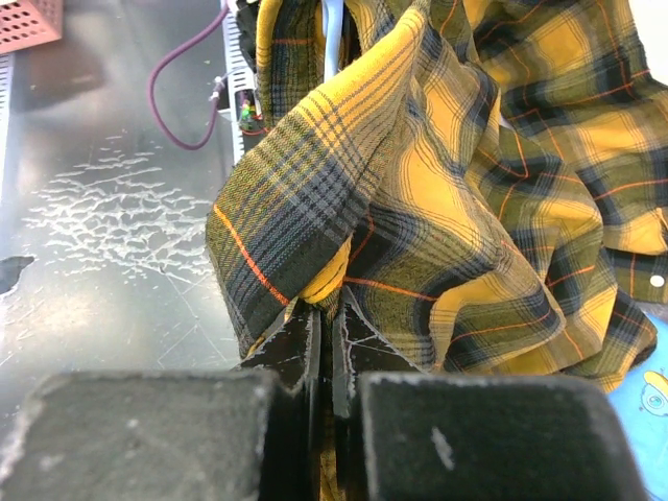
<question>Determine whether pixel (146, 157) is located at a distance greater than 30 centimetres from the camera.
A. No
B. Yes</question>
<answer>B</answer>
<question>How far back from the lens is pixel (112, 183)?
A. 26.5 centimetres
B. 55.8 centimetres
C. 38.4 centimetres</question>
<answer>B</answer>
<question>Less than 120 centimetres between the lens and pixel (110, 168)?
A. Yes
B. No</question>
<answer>A</answer>
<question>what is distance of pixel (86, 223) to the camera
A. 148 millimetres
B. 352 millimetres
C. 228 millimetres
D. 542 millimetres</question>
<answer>D</answer>
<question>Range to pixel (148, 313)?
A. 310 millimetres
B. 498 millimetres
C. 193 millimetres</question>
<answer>B</answer>
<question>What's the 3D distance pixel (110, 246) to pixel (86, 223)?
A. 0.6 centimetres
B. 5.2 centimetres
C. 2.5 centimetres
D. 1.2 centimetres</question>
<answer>B</answer>
